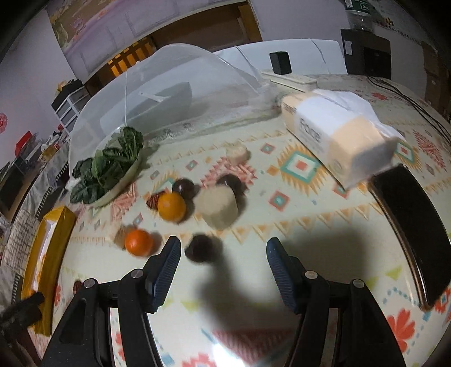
* **the small beige chunk at (216, 203) breadth:** 0.035 meters
